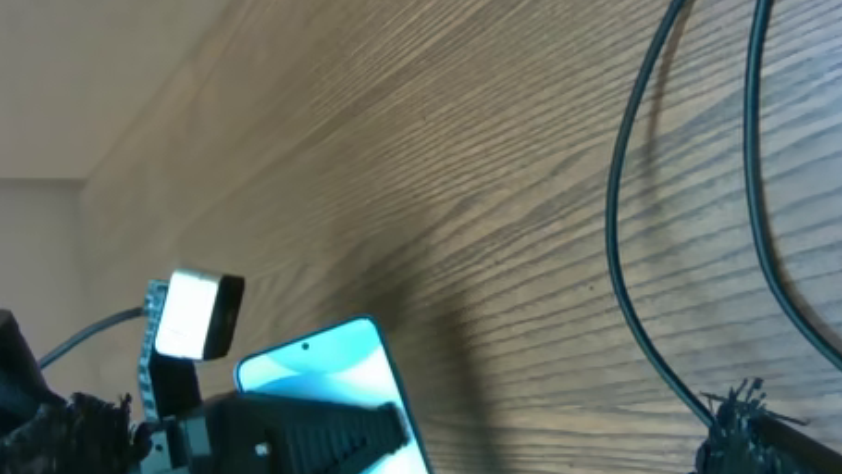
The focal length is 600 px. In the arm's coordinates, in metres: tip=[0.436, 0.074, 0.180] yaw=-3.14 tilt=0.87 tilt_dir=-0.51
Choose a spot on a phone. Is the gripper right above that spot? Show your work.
Phone: at (369, 374)
Spot straight below the gripper: (779, 289)
Error right in the picture: about -0.155 m
Error up in the picture: about -0.054 m
Picture right, in the arm's axes = (cos(yaw), sin(yaw)) = (cos(-3.14), sin(-3.14)) = (-1.000, -0.002)
Picture up, in the arm's axes = (-sin(yaw), cos(yaw)) = (0.002, -1.000)
Move = error right * picture right + error up * picture up = -0.155 * (-1.000, -0.002) + (-0.054) * (0.002, -1.000) = (0.155, 0.054) m
Target = tip + move = (0.436, 0.074) + (0.155, 0.054) = (0.591, 0.128) m
Length of the move = sqrt(0.155^2 + 0.054^2) = 0.164 m
Lined up (within 0.02 m)? 0.164 >= 0.02, so no
